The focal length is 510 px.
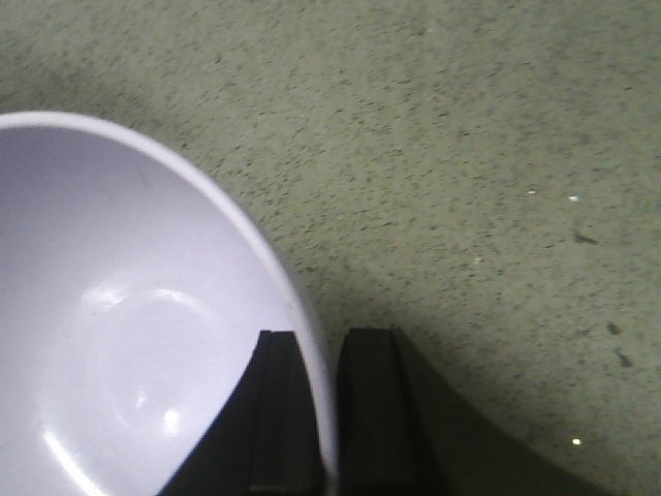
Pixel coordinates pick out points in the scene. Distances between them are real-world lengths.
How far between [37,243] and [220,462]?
0.343 ft

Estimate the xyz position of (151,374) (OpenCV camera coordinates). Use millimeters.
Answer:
(-54, 43, 155)

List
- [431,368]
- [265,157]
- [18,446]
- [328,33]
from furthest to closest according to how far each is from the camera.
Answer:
[328,33]
[265,157]
[18,446]
[431,368]

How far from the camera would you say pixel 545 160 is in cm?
33.7

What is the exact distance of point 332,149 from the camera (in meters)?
0.363

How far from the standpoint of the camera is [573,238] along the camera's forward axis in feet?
1.033

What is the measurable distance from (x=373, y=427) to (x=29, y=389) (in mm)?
122

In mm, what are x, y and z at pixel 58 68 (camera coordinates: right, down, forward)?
(-225, -136, 429)

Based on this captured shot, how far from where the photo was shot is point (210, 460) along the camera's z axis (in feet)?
0.240

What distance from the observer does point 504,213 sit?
32.7cm

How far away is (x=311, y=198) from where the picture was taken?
1.148ft

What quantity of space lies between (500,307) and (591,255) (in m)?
0.064

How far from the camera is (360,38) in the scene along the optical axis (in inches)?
15.75

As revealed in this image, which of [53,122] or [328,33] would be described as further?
[328,33]

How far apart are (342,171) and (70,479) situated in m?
0.250

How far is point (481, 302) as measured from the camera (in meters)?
0.307

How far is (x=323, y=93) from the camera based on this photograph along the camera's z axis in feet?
1.259

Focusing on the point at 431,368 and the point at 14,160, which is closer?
the point at 431,368

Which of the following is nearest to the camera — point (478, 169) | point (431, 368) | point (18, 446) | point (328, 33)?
point (431, 368)

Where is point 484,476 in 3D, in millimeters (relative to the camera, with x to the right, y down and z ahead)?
(20, 31, 66)

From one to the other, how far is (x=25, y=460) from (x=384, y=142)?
0.278 metres

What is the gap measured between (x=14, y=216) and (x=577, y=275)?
0.286 meters

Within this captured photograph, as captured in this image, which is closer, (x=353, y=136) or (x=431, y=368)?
(x=431, y=368)
